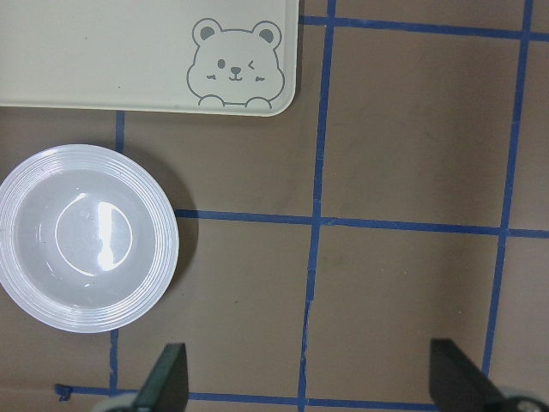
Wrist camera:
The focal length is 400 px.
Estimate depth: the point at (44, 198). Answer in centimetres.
46.9
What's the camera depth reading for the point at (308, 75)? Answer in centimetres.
47.7
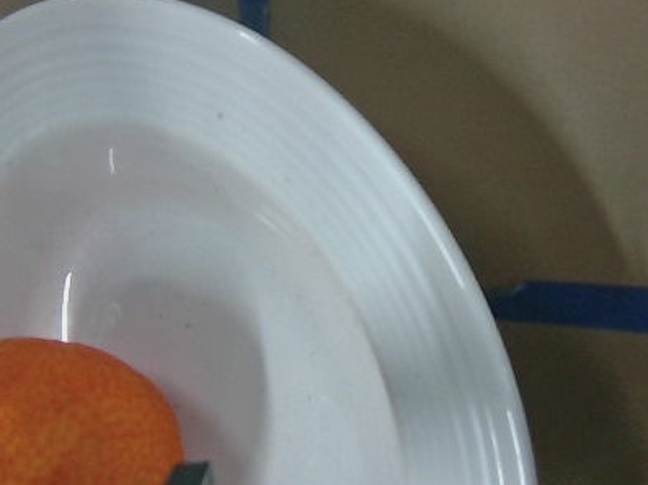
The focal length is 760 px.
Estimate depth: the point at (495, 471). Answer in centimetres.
15.0
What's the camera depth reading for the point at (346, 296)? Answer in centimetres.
16.3
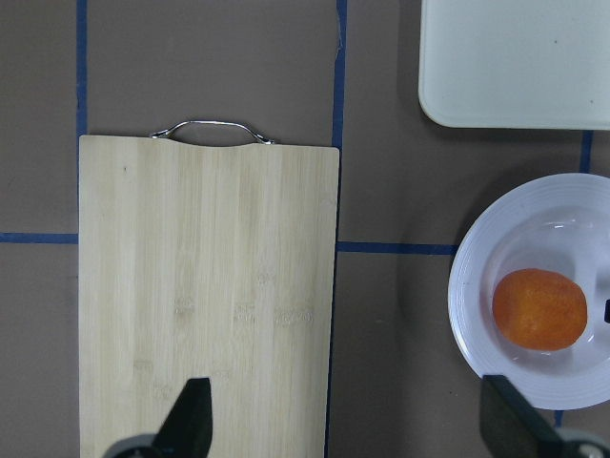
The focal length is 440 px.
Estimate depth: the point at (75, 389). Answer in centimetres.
44.4
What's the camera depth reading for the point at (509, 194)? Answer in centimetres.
39.6
